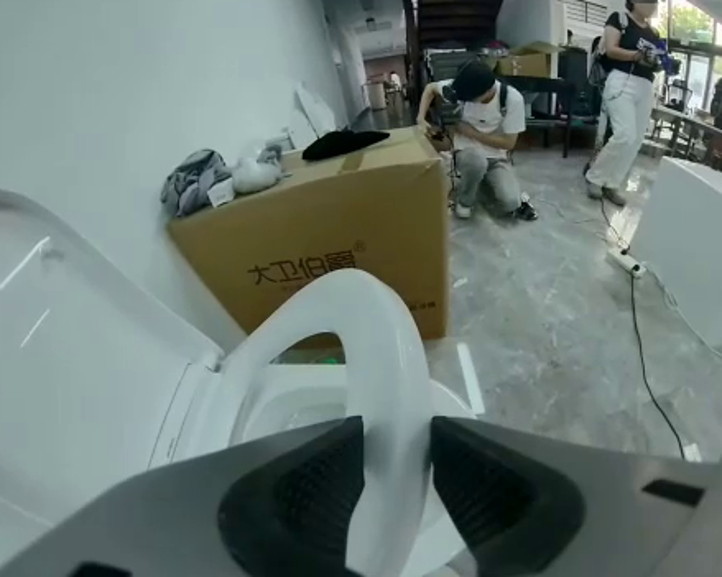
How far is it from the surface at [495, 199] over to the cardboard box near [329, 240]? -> 131.2cm
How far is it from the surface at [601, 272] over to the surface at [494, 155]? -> 95.0cm
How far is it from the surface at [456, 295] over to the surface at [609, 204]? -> 167.2cm
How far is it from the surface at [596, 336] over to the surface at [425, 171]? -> 95.0cm
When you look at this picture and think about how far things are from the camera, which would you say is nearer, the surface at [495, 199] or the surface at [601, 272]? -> the surface at [601, 272]
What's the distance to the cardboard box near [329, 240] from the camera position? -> 67.5cm
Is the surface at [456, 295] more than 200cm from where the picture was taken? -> no
